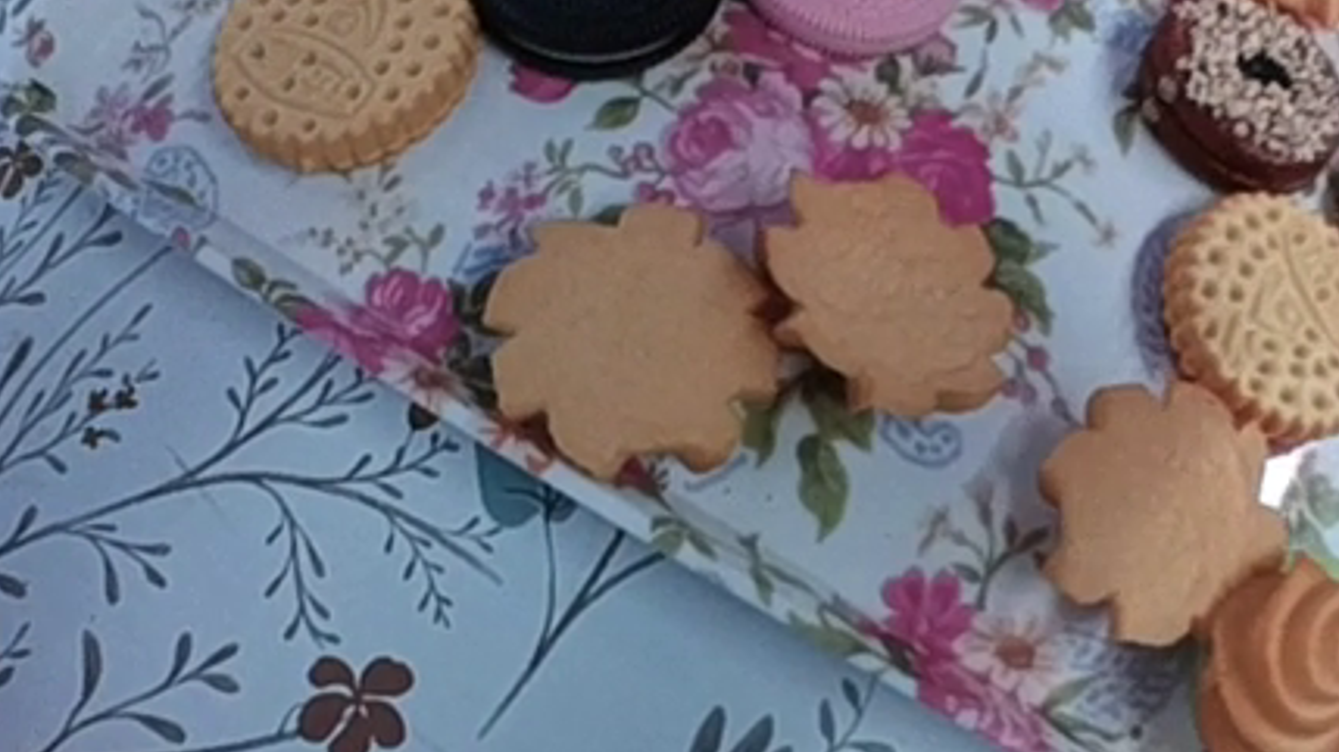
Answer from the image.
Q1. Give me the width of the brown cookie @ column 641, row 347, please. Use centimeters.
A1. 4.0

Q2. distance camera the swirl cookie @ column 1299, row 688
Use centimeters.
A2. 14.8

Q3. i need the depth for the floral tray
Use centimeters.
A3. 16.9

